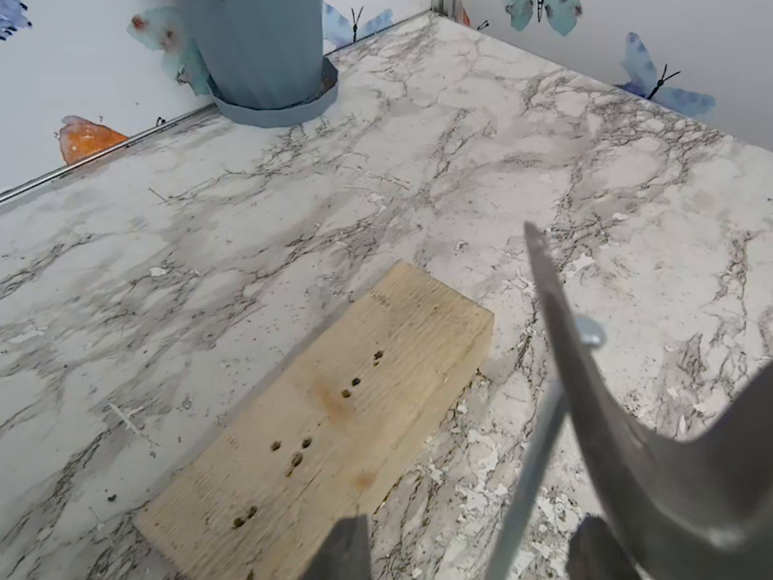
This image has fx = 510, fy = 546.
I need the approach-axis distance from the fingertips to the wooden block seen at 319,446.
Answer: 13.2 cm
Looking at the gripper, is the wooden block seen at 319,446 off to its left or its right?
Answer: Left
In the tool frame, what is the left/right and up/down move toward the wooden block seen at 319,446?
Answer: Left: 7.4 cm, down: 11.9 cm
